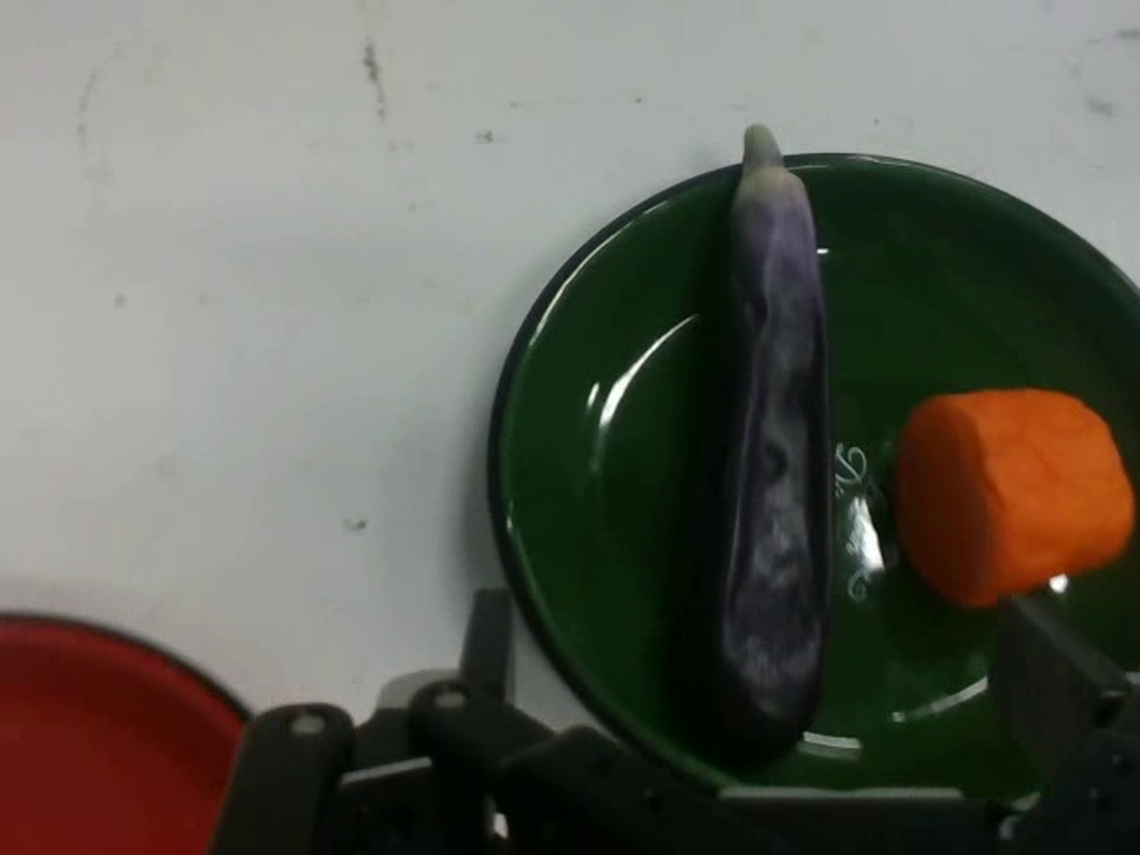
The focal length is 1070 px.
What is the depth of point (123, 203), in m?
0.403
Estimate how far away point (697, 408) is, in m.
0.362
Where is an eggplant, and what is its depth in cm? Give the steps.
Location: (775, 464)
Opposite edges: (764, 756), (788, 172)
Apparent size = √((788 - 764)² + (756 - 172)²) = 584 px
True size ≈ 18.0 cm
Depth = focal length × true size / apparent size = 1070 × 18.0 / 584 = 33.0 cm
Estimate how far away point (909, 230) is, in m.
0.374
